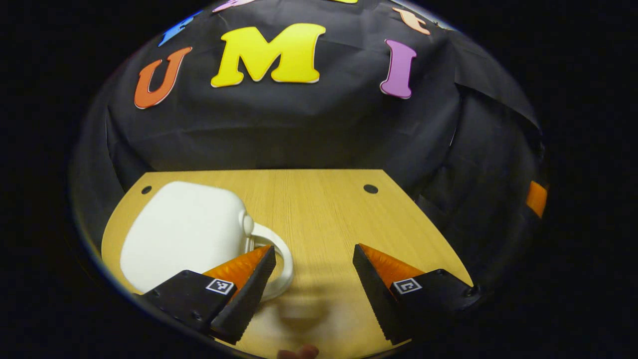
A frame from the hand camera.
Please report the distance between the lens and the wooden table at (324, 214).
35.2 centimeters.
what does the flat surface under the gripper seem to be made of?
light wood or wood-look board
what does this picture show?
a fisheye view of a two-fingered gripper beside a white handled container on a tabletop, with bright letters on a black backdrop.
how far away is the point at (363, 255) from the camera in this shot
11.8 centimeters.
Is the point at (314, 205) or is the point at (273, 156) the farther one from the camera?
The point at (273, 156).
How far from the camera would you say the point at (361, 107) is?
42.3 centimeters.
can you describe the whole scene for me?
a gripper with two black and orange fingers reaches over a light wooden surface, with a white object with a curved handle lying on the left, looking like a mug or jug. behind it hangs dark cloth with colourful letters on it, including a yellow m, an orange u and a purple i. the edges of the view are dark and curved, like a fisheye lens.
